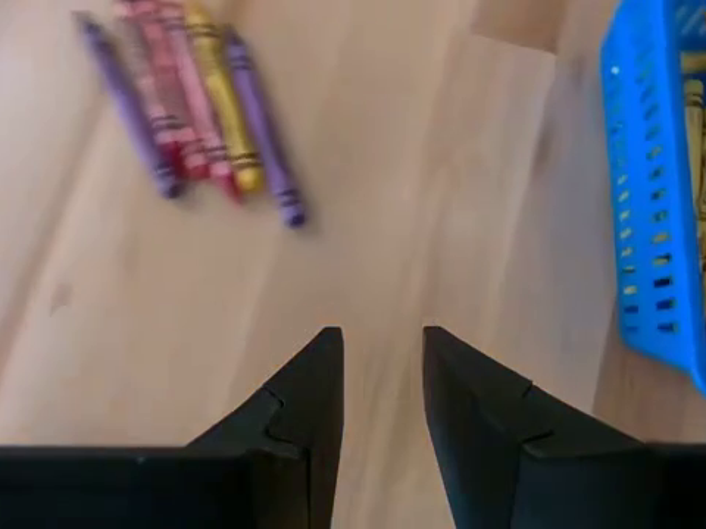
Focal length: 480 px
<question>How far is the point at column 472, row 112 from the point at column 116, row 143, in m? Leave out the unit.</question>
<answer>0.148</answer>
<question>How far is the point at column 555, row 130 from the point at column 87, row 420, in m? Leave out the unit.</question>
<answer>0.219</answer>
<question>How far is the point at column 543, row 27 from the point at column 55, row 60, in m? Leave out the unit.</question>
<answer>0.210</answer>
